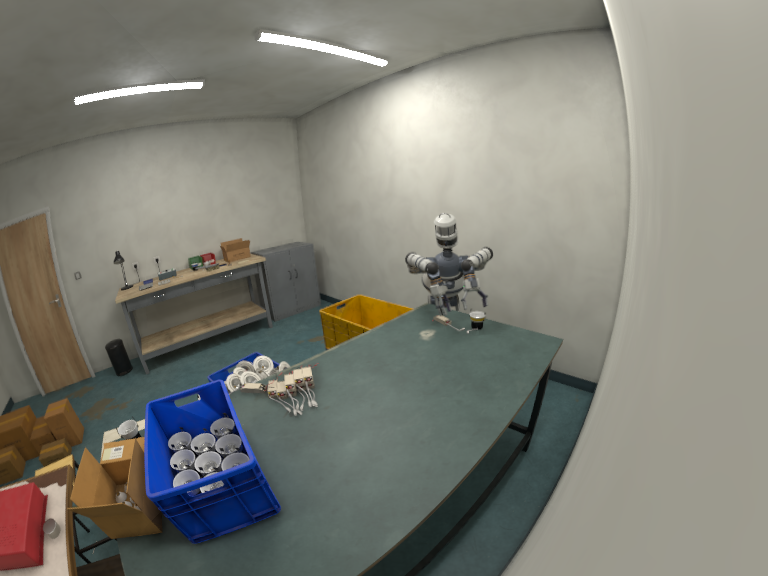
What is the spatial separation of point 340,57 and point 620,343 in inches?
107.84

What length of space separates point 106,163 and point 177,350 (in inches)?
95.41

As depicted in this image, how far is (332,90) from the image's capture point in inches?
112.40

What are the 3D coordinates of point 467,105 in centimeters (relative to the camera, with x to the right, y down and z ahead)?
(68.0, -148.6, 209.7)

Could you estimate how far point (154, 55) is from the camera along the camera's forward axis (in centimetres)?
119.8

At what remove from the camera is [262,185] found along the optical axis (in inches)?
147.09

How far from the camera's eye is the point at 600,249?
5.612 ft

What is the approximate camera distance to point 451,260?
78.90 inches

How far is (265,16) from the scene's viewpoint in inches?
47.80

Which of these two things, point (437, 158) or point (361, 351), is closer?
point (361, 351)

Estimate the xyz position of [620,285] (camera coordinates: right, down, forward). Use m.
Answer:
(1.638, -0.017, 1.655)

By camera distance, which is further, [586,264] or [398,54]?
[398,54]

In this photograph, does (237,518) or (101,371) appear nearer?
(237,518)

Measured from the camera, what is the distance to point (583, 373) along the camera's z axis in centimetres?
198.9

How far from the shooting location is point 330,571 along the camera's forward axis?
0.451m

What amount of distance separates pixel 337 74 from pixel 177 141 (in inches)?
82.79

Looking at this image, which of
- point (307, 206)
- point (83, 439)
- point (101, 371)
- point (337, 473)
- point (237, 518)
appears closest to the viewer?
point (237, 518)

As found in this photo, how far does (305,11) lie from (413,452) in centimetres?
228.4

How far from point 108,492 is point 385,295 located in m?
3.132

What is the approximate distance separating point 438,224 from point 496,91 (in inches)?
48.47

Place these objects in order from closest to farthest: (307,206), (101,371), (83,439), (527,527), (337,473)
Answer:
(337,473) → (527,527) → (83,439) → (101,371) → (307,206)

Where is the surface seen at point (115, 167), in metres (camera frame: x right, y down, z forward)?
(-3.065, -1.376, 2.299)

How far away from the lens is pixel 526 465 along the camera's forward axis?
1462 millimetres
